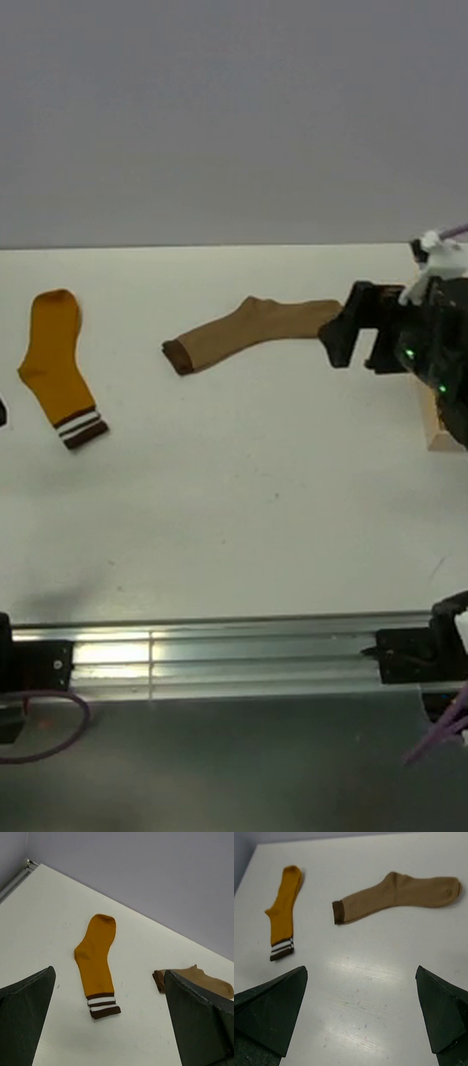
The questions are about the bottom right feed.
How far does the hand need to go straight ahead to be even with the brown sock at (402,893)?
About 322 mm.
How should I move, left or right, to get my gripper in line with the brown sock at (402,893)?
Right.
